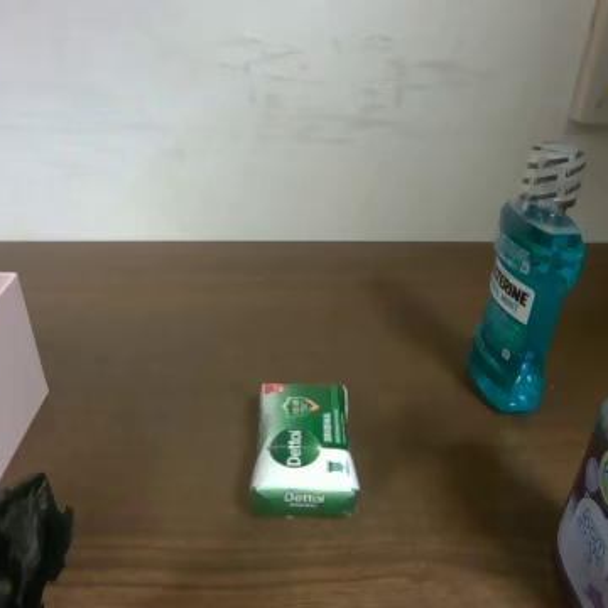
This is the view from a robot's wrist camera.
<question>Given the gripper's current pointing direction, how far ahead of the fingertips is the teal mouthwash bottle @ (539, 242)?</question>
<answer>About 243 mm along the axis.</answer>
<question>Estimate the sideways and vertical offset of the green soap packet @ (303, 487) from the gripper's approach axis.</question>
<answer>Aligning the claw with the green soap packet @ (303, 487) in the end effector's frame takes 9 mm left and 134 mm down.</answer>
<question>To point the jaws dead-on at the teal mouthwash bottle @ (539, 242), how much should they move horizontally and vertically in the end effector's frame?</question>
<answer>To center the teal mouthwash bottle @ (539, 242) on the tool axis, the gripper moves 130 mm right and 32 mm down.</answer>
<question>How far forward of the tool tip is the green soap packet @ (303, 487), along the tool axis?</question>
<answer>147 mm in the pointing direction.</answer>
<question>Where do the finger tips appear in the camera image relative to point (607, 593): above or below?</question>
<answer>In the camera image, the finger tips are above point (607, 593).</answer>
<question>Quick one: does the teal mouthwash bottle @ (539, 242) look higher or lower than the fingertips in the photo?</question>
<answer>In the photo, the teal mouthwash bottle @ (539, 242) appears higher than the fingertips.</answer>
